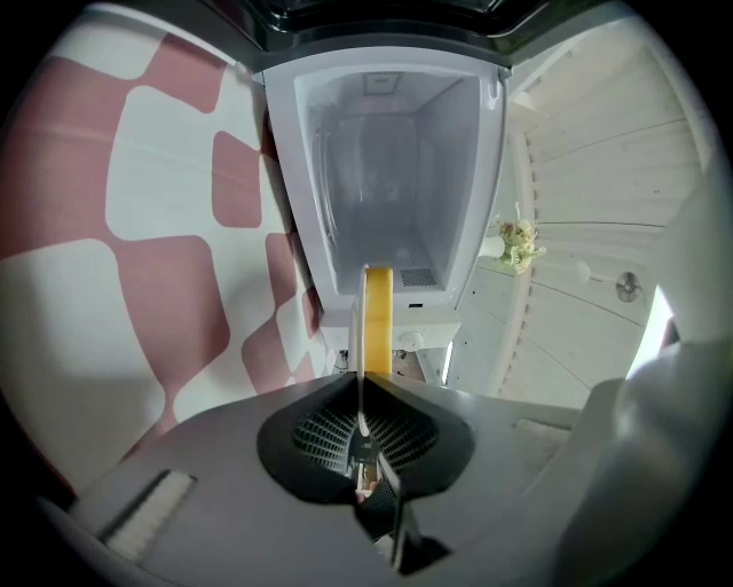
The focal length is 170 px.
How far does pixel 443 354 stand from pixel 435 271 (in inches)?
193.14

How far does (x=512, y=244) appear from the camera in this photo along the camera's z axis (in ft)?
1.148

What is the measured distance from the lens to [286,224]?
0.210m

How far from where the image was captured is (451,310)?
0.912ft

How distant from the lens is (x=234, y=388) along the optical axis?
4.62 inches

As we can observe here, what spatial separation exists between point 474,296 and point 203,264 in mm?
3940

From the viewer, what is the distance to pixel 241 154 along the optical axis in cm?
11.3

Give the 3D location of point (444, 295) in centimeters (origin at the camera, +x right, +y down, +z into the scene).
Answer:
(13.4, 0.8, 26.5)

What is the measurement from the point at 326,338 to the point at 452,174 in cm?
33.7

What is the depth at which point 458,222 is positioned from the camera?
193mm

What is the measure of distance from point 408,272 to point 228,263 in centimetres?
26.1

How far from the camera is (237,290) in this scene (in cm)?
13.2

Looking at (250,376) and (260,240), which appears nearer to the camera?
(250,376)

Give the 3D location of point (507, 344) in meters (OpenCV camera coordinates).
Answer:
(2.030, 0.757, 1.934)

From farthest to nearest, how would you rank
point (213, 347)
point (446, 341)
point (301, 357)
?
point (446, 341) > point (301, 357) > point (213, 347)

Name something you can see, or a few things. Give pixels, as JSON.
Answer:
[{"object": "plate", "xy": [359, 343]}]

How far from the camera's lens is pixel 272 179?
16.6 cm

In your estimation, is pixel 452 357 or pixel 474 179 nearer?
pixel 474 179
